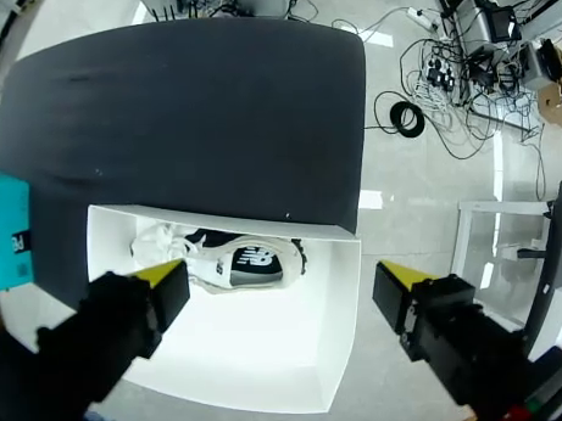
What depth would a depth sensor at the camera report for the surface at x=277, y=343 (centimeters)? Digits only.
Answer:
45.0
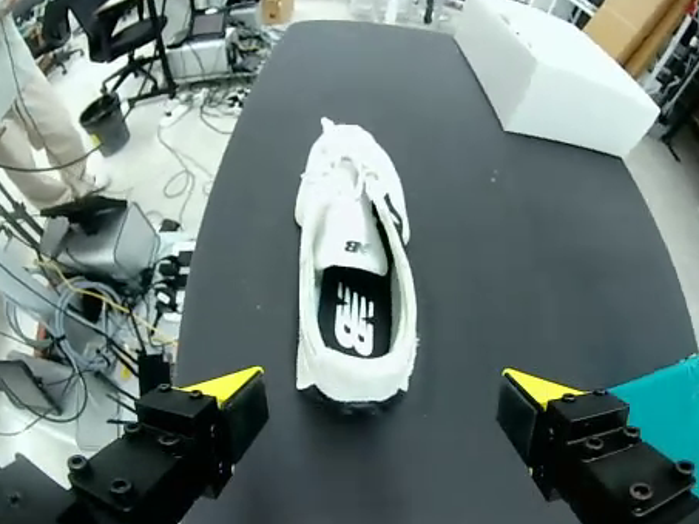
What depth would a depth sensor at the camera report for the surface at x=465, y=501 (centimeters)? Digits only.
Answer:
21.3
